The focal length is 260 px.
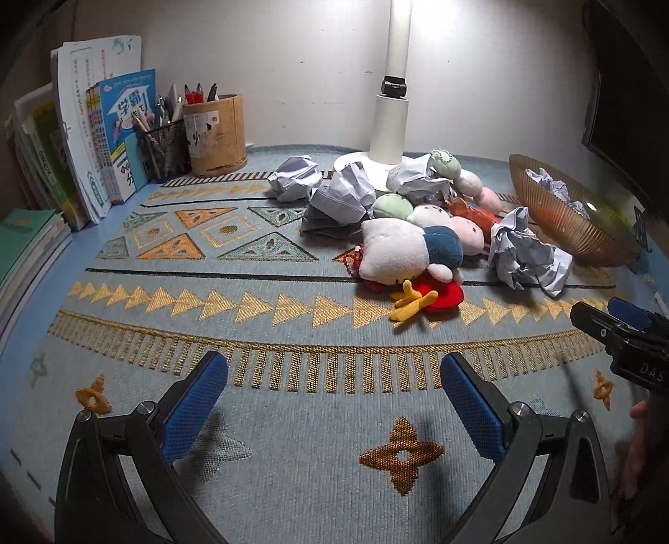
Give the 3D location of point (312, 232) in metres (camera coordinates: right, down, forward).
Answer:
(-0.018, -0.044, 0.236)

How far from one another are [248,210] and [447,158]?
23.7 cm

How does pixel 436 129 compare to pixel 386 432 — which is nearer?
pixel 386 432

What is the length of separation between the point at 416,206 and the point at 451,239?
0.225ft

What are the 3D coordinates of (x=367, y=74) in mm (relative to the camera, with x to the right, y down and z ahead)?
(56, -319, 304)

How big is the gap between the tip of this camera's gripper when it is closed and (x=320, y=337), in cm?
2.8

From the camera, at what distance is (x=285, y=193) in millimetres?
259

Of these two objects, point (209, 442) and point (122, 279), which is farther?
point (122, 279)

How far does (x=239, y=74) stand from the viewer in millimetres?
298

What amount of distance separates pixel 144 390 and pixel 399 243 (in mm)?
196

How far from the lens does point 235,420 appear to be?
11.6 centimetres

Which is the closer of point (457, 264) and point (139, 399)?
point (139, 399)

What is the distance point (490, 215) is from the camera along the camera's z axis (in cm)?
21.9

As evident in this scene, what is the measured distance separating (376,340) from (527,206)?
0.950 feet

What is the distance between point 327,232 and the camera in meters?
0.232

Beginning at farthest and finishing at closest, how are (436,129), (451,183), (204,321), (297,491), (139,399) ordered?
(436,129)
(451,183)
(204,321)
(139,399)
(297,491)

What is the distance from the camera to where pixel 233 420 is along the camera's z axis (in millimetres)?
116

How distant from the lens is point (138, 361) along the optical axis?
0.431 feet

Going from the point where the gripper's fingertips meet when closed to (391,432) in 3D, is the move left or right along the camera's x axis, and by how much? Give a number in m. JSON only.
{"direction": "right", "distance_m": 0.032}

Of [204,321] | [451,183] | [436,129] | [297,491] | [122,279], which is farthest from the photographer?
[436,129]

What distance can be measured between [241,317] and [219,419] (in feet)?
0.233

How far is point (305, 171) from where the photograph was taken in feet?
0.824

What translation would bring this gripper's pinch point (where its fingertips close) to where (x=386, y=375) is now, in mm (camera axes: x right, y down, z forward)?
(32, 21, 9)

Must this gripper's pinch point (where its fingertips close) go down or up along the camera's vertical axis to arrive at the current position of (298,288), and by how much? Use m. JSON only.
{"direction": "up", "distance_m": 0.028}

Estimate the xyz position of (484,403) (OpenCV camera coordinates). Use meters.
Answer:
(0.052, 0.042, 0.069)

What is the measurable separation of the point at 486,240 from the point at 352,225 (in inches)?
5.26

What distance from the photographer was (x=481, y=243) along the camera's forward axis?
20.1cm
